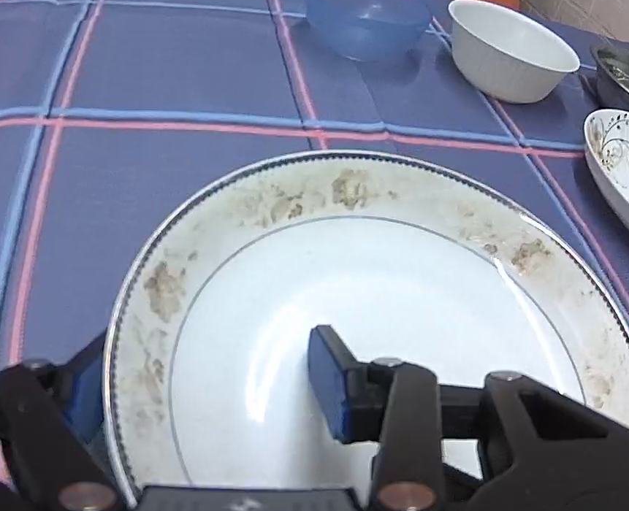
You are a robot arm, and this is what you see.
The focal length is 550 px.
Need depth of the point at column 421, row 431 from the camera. 3.3 inches.
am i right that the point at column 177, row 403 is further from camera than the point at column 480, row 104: No.
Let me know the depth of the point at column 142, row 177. 9.9 inches.
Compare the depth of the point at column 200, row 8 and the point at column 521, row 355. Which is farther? The point at column 200, row 8.
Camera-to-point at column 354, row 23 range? 13.8 inches.
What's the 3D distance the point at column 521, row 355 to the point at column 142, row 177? 7.3 inches.
